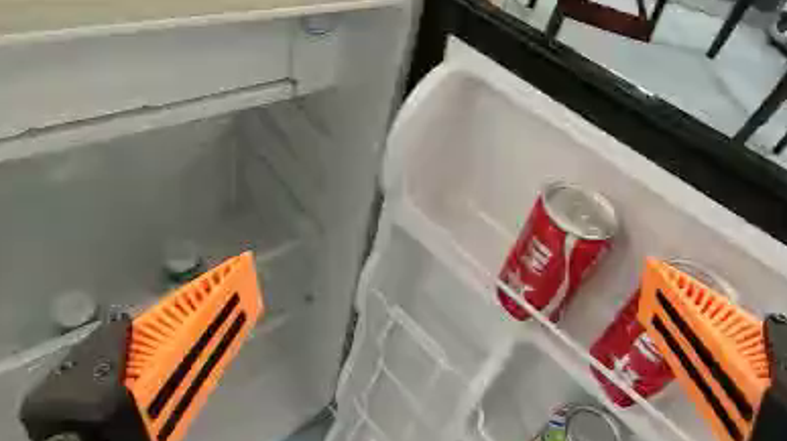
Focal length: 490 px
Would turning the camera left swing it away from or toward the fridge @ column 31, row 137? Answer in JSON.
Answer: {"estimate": "toward"}
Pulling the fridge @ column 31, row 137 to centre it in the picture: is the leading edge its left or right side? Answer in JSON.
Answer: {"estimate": "right"}
